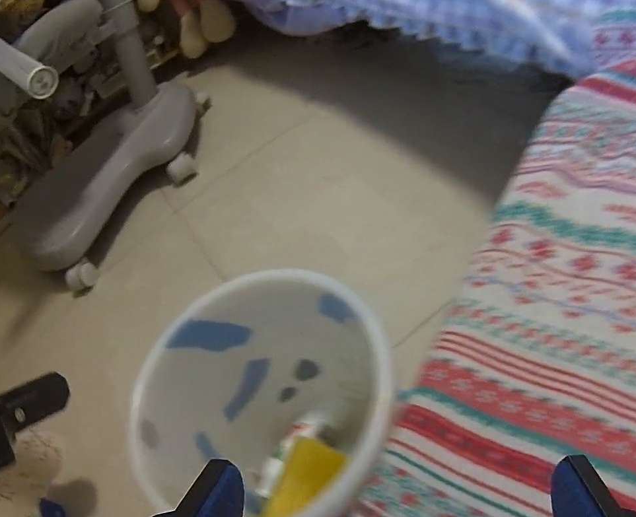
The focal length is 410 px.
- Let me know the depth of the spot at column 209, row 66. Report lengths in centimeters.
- 154.2 centimeters
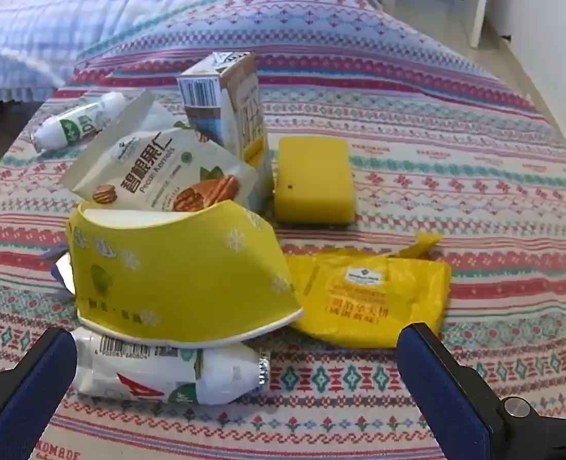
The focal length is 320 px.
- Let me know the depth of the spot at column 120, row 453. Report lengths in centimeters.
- 15.0 centimeters
